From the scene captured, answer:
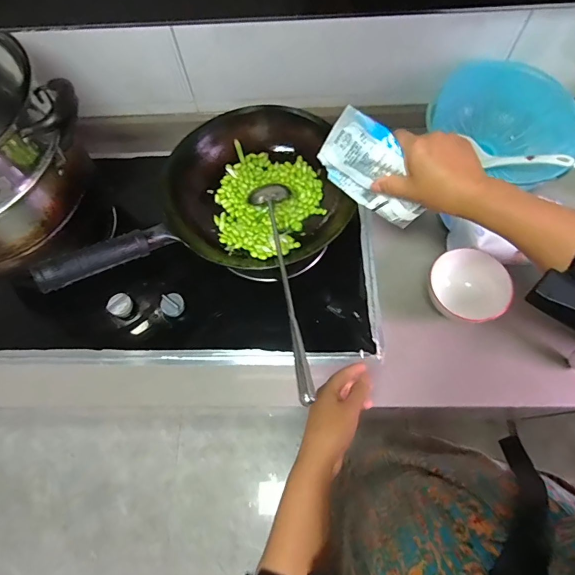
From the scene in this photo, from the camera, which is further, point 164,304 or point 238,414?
point 238,414

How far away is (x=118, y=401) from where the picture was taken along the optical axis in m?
1.353

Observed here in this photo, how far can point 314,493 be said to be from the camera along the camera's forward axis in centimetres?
39.5

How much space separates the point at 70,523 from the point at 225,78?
143.2cm

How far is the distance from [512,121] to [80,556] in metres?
1.679

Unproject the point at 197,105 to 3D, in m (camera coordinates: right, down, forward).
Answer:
(-0.187, -0.379, 0.792)

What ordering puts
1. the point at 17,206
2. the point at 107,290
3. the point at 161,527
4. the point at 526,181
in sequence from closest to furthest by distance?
1. the point at 17,206
2. the point at 526,181
3. the point at 107,290
4. the point at 161,527

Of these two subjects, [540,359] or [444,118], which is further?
[444,118]

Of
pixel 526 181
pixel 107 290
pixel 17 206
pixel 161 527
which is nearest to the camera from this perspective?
pixel 17 206

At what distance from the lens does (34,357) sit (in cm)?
65.6

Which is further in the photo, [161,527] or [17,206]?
[161,527]

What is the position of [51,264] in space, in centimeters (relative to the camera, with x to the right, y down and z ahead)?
(-29.1, -2.9, 47.1)

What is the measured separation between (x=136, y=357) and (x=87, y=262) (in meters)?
0.232

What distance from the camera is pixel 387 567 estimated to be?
0.354 meters

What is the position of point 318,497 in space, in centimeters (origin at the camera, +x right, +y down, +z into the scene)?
(3.1, 21.4, 39.4)

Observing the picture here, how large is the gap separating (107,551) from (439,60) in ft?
5.266

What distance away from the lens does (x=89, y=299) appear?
36.17 inches

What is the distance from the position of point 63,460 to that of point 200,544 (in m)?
0.556

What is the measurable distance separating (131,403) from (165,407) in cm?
12.0

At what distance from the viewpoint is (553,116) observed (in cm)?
69.3

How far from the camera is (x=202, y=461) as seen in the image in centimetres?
130.8

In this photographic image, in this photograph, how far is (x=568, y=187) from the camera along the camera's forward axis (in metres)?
0.749

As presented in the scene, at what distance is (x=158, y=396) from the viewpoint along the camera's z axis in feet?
4.484
